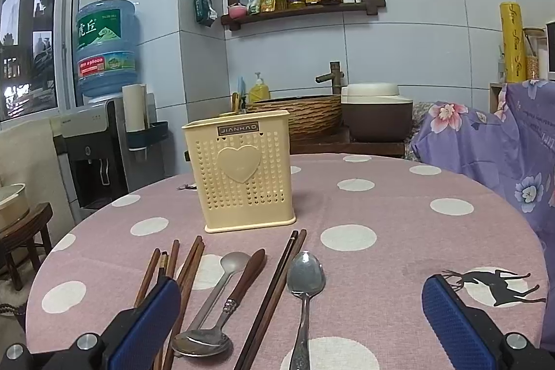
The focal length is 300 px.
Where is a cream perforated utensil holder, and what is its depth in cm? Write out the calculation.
Location: (242, 180)
Endpoints: (194, 176), (290, 166)
Apparent size = √((290 - 194)² + (176 - 166)²) = 97 px
True size ≈ 13.1 cm
Depth = focal length × true size / apparent size = 300 × 13.1 / 97 = 40.5 cm
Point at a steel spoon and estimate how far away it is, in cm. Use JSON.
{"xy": [306, 307], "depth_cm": 25.6}
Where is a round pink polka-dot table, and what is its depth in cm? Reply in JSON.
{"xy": [398, 268], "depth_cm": 29.9}
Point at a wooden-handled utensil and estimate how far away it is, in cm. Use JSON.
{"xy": [246, 278], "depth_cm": 29.5}
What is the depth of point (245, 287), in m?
0.288
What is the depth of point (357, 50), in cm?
124.5
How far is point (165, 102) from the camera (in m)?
1.095
